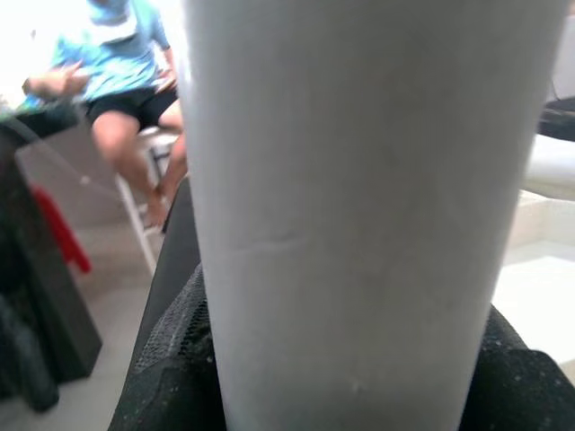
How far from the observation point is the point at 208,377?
0.060 meters

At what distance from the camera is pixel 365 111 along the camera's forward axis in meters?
0.043

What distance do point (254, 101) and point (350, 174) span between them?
0.015 meters

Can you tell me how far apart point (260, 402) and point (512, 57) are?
0.192 feet

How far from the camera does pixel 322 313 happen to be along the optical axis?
0.174 ft

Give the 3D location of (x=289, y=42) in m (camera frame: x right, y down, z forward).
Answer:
(0.000, -0.019, 0.042)

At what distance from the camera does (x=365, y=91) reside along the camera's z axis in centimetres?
4.2

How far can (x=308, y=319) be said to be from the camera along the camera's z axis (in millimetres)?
54

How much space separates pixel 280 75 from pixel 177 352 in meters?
0.047

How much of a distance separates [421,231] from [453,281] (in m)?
0.011

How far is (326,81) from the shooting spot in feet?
0.139

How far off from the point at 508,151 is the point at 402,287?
0.023 m

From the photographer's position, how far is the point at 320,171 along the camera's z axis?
46 mm

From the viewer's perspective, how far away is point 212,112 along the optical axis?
5.0 centimetres

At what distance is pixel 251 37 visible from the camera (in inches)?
1.70

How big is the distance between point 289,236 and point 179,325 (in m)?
0.030

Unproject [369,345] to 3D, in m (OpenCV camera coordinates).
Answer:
(0.012, 0.020, 0.055)

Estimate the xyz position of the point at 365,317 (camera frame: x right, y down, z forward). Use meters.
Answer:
(0.011, 0.015, 0.053)
